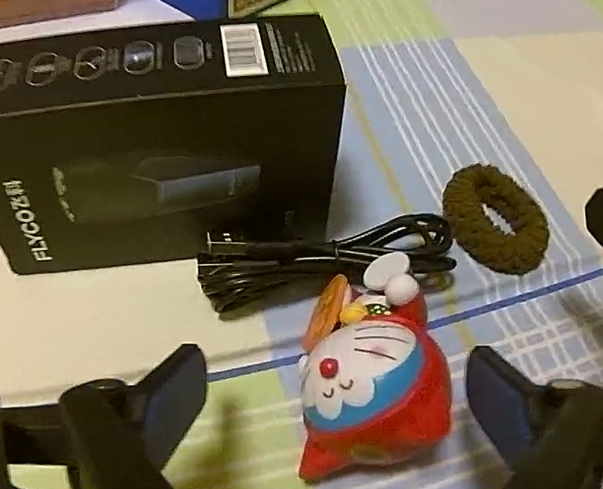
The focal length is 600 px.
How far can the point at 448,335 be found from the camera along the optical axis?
212 mm

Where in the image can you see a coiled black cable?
(324, 257)

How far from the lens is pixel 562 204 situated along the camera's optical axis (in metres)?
0.256

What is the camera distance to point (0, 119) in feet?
0.523

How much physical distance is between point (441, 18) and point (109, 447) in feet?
1.109

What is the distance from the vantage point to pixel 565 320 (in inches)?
8.57

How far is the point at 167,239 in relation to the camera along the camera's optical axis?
0.213 meters

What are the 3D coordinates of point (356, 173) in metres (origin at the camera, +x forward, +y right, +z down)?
(0.260, 0.024, -0.031)

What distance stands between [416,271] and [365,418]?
0.253 ft

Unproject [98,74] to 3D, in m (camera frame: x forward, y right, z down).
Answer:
(0.170, -0.063, -0.051)

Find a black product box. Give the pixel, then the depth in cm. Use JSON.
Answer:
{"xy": [148, 153], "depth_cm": 18.1}

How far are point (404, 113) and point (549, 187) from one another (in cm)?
8.0

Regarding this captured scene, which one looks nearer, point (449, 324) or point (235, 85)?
point (235, 85)

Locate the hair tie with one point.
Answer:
[496, 221]

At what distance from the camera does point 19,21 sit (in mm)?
319

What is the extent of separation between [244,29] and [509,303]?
141 millimetres

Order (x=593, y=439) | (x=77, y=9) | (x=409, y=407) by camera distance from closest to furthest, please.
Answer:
(x=593, y=439), (x=409, y=407), (x=77, y=9)

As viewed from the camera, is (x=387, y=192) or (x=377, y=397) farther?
(x=387, y=192)

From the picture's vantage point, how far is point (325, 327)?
0.190 m

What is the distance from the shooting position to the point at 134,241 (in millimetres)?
211
